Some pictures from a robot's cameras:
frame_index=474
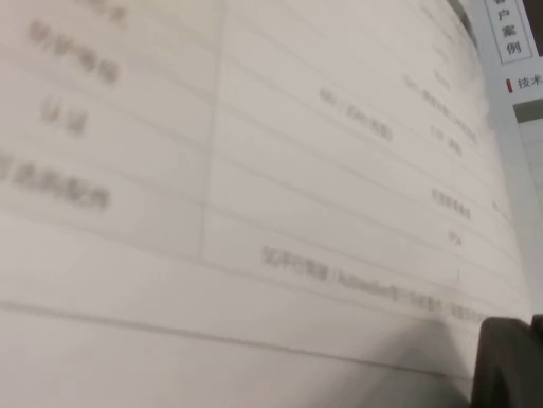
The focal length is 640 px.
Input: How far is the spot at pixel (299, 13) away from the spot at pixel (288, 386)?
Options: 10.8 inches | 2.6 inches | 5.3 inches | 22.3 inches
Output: 2.6 inches
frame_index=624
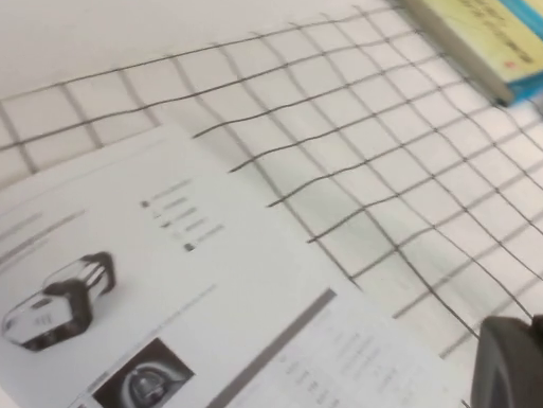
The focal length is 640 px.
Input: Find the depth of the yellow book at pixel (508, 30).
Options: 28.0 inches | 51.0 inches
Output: 28.0 inches
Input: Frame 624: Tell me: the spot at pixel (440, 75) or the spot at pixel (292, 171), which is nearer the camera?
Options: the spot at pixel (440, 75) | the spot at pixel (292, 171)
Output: the spot at pixel (292, 171)
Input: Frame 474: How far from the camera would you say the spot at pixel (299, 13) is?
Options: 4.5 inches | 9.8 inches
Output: 4.5 inches
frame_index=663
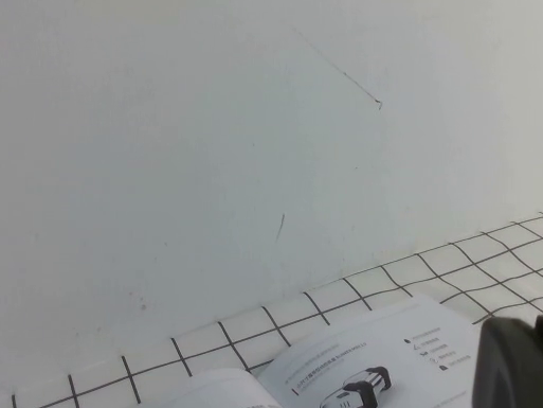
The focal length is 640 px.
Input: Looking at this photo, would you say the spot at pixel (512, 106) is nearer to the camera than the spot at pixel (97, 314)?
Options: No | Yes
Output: No
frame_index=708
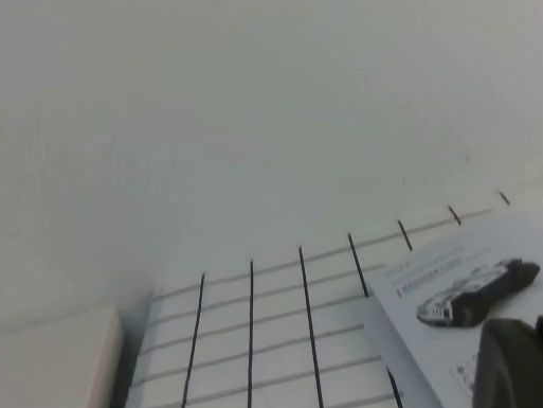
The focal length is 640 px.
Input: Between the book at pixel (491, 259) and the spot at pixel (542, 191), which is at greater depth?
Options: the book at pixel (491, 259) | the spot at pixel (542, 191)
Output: the spot at pixel (542, 191)
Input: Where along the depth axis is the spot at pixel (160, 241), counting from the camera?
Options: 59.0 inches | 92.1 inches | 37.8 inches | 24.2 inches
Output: 24.2 inches
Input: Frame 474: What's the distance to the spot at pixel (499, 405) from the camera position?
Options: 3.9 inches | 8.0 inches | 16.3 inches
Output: 3.9 inches
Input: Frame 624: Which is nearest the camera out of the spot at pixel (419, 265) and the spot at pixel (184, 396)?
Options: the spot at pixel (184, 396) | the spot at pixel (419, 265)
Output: the spot at pixel (184, 396)
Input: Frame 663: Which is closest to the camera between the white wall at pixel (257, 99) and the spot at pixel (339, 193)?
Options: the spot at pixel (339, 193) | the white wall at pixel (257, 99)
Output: the white wall at pixel (257, 99)
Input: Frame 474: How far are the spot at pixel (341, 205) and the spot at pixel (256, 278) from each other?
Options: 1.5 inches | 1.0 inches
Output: 1.0 inches
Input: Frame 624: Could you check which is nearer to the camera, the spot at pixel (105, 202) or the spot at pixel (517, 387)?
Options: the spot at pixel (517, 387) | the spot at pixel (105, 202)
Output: the spot at pixel (517, 387)
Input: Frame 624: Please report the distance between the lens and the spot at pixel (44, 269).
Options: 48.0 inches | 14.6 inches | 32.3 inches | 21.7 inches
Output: 14.6 inches
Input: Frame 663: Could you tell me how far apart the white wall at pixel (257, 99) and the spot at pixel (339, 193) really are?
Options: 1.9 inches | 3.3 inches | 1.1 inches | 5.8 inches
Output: 5.8 inches
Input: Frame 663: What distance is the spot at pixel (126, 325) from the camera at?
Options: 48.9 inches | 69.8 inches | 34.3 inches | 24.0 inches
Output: 24.0 inches
